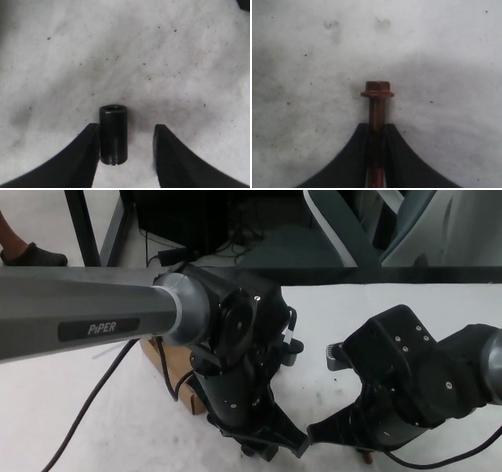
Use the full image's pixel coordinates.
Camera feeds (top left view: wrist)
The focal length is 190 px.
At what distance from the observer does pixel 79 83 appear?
12.2 cm

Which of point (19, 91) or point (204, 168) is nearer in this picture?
point (204, 168)

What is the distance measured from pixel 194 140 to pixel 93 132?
7.8cm

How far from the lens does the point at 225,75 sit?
135mm

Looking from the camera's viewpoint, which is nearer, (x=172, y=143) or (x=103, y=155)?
(x=172, y=143)

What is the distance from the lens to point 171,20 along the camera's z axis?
0.407 feet

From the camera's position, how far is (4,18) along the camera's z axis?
0.110 m

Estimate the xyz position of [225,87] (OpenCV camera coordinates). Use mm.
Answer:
(70, 2, 137)

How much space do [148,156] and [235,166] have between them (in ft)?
0.228

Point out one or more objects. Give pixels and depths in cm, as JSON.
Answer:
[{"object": "small black sleeve", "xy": [113, 135], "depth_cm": 11.4}]

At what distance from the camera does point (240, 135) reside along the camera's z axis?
0.144m

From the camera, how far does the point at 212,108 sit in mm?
138

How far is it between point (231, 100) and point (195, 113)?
2.8 cm

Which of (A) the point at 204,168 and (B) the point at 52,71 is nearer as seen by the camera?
(A) the point at 204,168

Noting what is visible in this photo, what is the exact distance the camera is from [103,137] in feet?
0.378

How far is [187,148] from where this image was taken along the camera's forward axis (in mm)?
89

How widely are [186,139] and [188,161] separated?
6.4cm

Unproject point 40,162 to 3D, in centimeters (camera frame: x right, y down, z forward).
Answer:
(-5.5, 4.9, 12.6)
